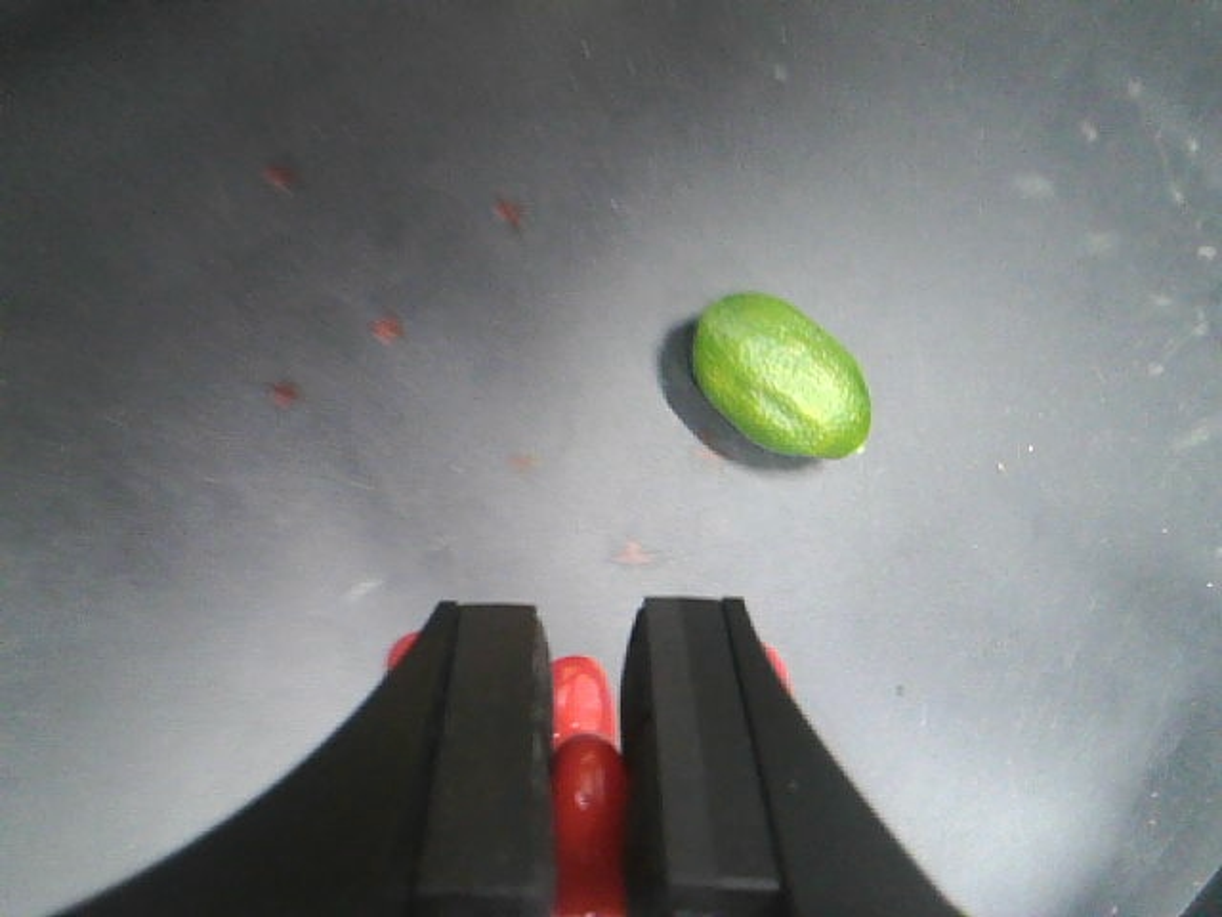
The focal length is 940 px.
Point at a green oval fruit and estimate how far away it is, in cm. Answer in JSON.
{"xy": [783, 381], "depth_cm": 36.5}
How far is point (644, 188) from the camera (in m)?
0.422
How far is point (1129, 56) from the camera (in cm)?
47.8
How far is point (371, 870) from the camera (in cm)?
6.7
